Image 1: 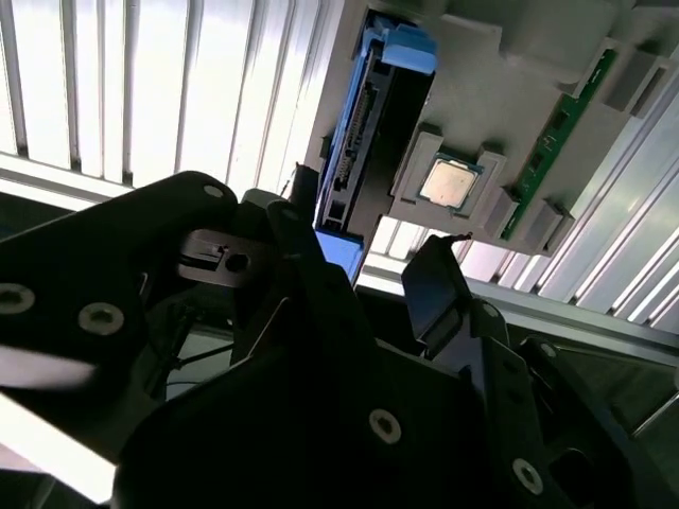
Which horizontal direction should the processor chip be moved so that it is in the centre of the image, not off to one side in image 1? left
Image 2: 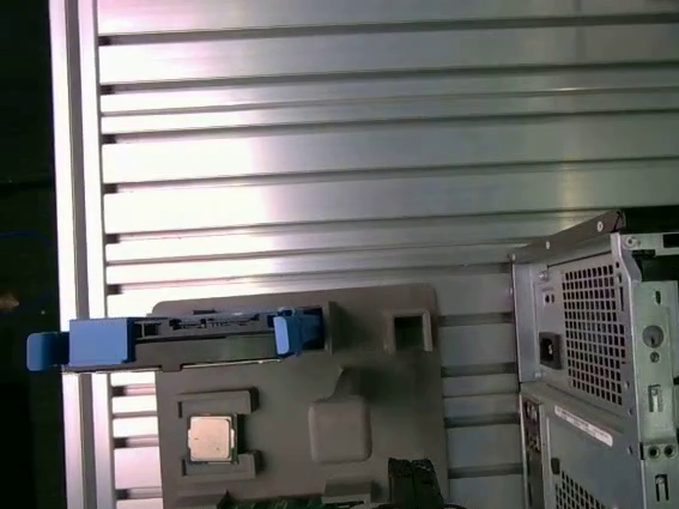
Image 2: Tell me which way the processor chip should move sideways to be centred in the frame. right
